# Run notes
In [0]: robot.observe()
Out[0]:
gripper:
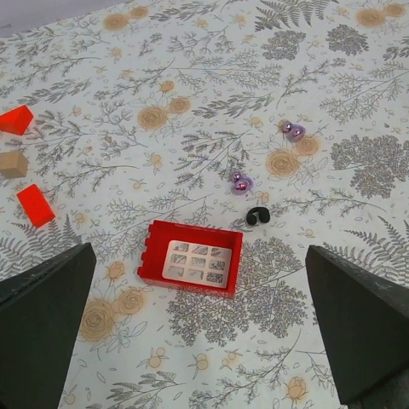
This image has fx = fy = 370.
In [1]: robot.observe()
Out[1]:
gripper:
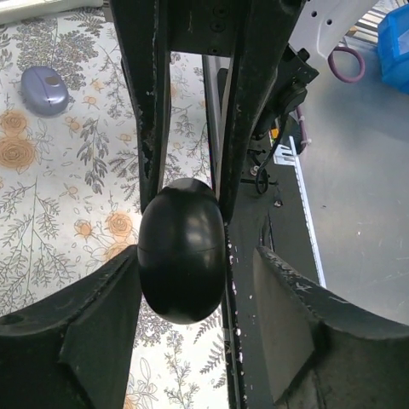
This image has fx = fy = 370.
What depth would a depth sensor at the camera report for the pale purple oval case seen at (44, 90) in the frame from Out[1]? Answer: 42.2 centimeters
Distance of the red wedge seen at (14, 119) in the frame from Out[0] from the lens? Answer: 47.7 centimeters
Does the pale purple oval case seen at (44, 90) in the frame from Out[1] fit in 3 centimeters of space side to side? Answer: no
